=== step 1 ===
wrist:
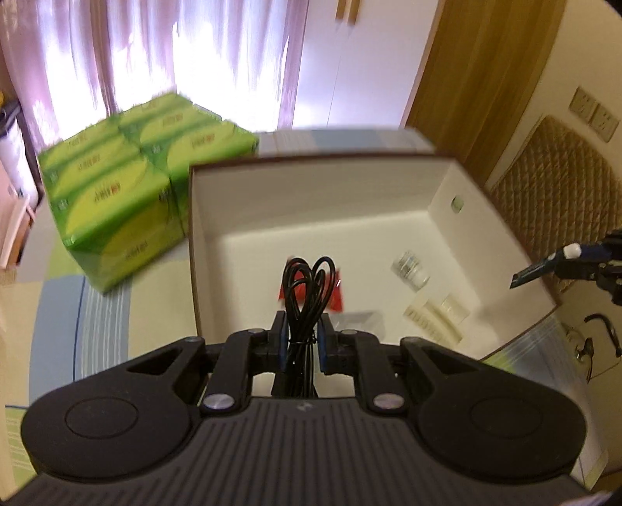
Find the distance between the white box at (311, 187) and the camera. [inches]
13.0 inches
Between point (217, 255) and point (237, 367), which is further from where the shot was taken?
Point (217, 255)
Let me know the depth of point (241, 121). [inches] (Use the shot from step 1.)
53.6 inches
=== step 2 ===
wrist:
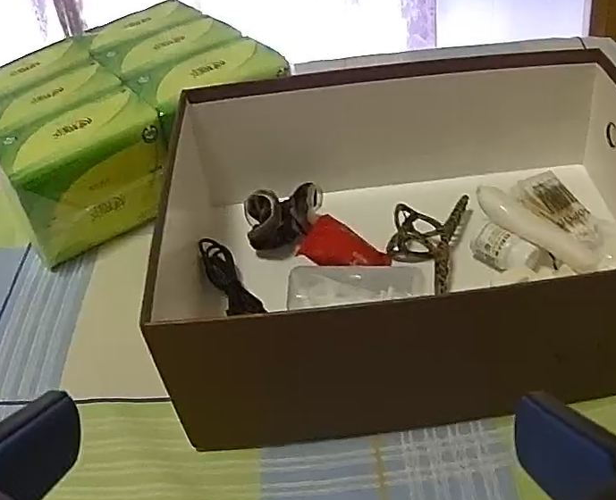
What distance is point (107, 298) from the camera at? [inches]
20.2 inches
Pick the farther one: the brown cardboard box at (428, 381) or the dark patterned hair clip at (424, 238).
The dark patterned hair clip
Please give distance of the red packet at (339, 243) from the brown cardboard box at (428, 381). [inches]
5.7 inches
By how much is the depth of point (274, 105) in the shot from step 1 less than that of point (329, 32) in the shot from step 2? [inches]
11.4 inches
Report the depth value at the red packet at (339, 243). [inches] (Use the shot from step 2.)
18.8 inches
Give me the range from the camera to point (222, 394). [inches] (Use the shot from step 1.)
2.4 inches
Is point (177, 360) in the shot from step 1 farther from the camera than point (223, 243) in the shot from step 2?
Nope
